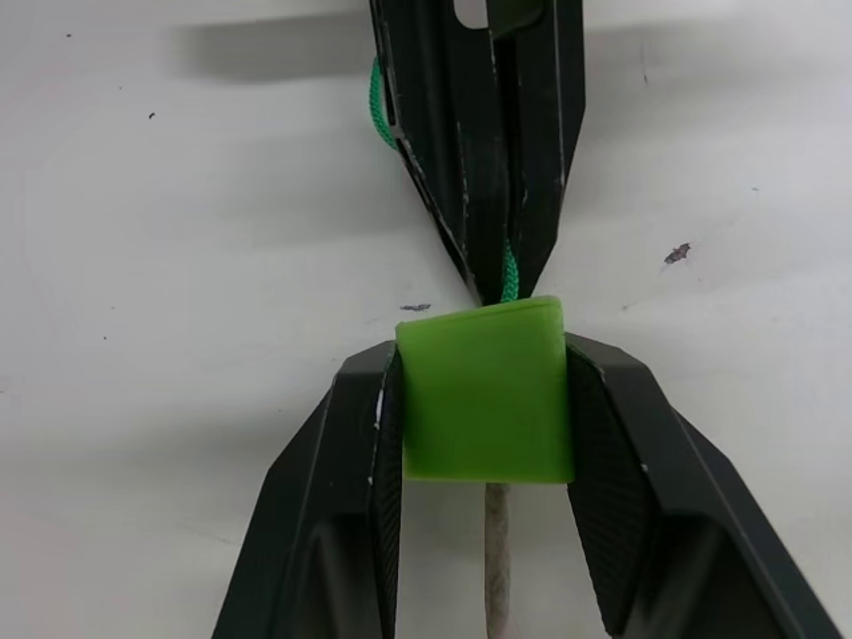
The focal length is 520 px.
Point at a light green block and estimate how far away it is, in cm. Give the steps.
Position in the image: (486, 386)
Endpoints: (480, 310), (489, 482)
Apparent size = √((489 − 480)² + (482 − 310)²) = 172 px
True size ≈ 2.8 cm
Depth = focal length × true size / apparent size = 520 × 2.8 / 172 = 8.5 cm
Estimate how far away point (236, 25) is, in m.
0.12
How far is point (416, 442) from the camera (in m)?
0.09
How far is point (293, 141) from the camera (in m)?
0.11
